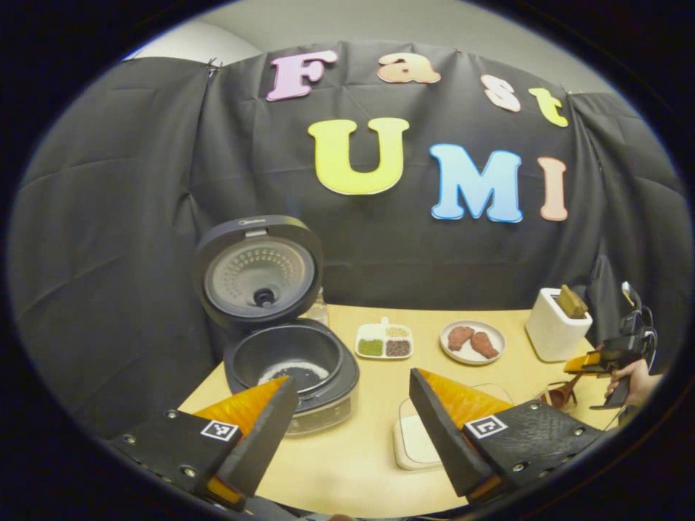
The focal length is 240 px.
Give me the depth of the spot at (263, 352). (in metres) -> 0.477
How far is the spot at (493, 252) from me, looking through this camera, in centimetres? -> 78.5
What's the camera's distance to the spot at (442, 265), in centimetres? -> 83.2
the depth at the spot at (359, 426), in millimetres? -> 377
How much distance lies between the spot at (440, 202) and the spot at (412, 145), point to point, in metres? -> 0.258
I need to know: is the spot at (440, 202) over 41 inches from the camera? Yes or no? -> No.
